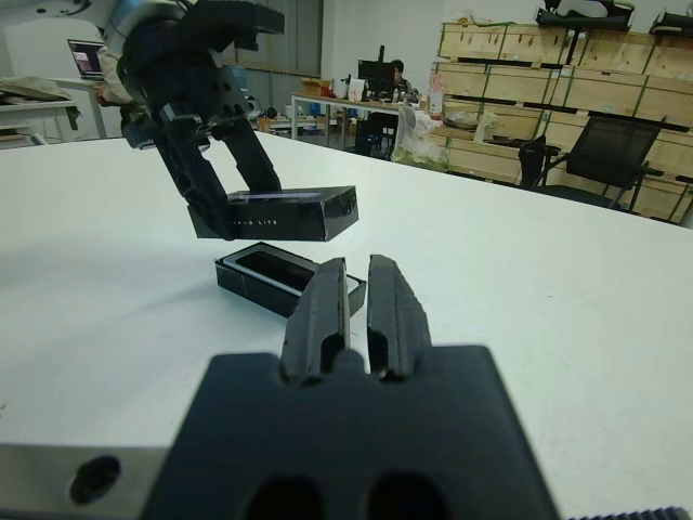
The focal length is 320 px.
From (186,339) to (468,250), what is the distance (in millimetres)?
284

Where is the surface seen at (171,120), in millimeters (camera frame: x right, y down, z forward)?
(-117, -99, 201)

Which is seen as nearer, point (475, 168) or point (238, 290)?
point (238, 290)

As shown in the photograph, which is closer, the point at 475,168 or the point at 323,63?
the point at 475,168

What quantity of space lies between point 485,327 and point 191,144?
0.784 ft

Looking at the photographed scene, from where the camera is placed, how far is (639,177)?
1.919 m

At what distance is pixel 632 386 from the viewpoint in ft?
0.649

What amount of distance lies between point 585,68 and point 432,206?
8.893 ft

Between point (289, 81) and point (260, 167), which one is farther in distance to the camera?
point (289, 81)

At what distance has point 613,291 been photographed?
0.990 feet

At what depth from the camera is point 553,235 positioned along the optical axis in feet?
1.366

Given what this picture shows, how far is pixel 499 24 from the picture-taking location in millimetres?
2553

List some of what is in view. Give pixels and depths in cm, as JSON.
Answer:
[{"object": "lid", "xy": [279, 212], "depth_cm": 21.0}, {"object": "box", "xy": [276, 280], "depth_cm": 22.5}, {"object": "office chair", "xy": [606, 152], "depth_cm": 205.3}]

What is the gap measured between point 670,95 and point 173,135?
299.1 centimetres

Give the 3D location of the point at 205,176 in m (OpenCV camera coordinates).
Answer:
(-0.101, -0.067, 0.213)

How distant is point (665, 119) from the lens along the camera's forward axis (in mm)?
2039

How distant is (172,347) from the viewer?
190 millimetres

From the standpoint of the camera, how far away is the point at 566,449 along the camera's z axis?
156 mm
